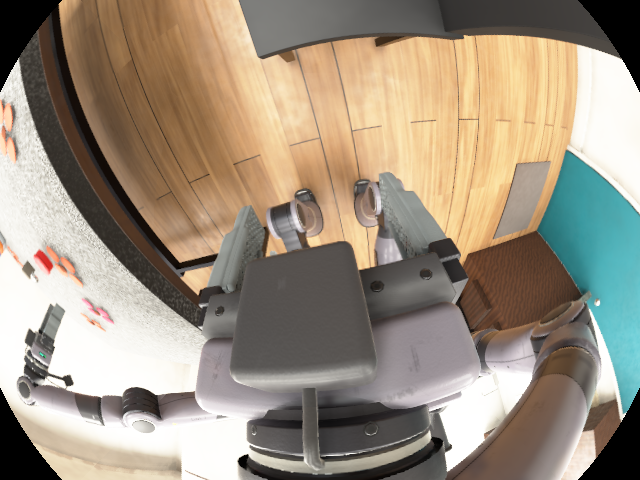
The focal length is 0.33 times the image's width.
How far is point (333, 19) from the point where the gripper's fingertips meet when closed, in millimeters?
381

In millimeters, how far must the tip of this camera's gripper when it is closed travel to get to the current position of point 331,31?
366

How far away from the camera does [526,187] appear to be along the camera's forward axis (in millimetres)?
1009

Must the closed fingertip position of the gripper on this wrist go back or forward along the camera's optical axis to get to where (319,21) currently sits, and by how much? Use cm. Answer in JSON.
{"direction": "forward", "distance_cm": 8.1}

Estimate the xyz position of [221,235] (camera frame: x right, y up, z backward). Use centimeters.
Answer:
(-59.3, 2.7, -118.5)

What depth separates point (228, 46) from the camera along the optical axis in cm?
52.7

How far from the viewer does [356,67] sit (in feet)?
2.092

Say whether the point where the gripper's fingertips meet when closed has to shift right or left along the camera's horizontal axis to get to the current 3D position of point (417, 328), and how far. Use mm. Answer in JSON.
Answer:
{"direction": "right", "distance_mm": 30}

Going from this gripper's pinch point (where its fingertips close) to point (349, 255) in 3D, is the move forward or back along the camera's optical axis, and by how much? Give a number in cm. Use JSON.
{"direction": "back", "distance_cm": 10.3}

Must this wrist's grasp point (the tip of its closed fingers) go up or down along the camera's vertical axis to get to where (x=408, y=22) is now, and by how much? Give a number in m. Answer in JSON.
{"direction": "up", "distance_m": 0.393}

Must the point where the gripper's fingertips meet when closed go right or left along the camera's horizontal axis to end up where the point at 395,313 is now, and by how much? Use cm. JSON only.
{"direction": "right", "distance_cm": 2.6}

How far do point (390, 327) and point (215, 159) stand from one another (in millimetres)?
1041

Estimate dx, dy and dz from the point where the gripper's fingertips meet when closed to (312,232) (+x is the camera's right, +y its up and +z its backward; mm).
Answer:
(-31, 6, -784)

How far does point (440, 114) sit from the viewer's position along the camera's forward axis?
2.496 ft

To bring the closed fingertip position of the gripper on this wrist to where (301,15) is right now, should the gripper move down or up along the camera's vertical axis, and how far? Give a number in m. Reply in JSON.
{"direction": "up", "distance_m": 0.376}

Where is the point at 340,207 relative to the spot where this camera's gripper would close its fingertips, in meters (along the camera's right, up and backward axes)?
(0.110, 0.145, -0.954)

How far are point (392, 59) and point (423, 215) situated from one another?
2.988 ft

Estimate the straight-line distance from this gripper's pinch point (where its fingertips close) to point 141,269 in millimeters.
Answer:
379

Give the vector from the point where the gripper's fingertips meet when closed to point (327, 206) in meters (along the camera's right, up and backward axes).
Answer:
(0.041, 0.148, -0.945)

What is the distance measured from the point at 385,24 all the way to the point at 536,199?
6.159 feet
